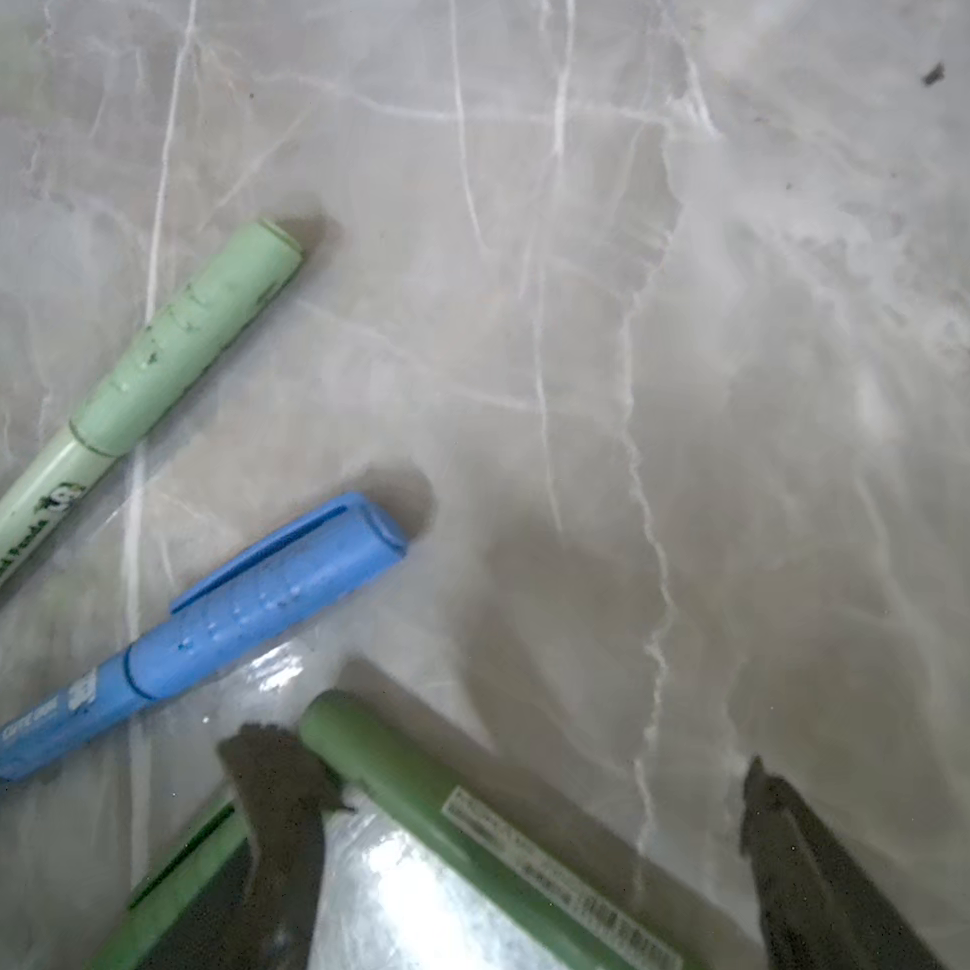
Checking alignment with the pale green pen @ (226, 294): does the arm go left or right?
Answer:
Left.
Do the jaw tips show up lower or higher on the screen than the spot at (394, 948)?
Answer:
Higher.
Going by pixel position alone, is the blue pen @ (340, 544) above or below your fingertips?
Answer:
Above.
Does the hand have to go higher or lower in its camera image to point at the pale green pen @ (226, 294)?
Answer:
Up.
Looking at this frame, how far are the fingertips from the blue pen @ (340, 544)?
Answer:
2 inches.
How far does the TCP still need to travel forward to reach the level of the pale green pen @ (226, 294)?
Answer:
3 inches.
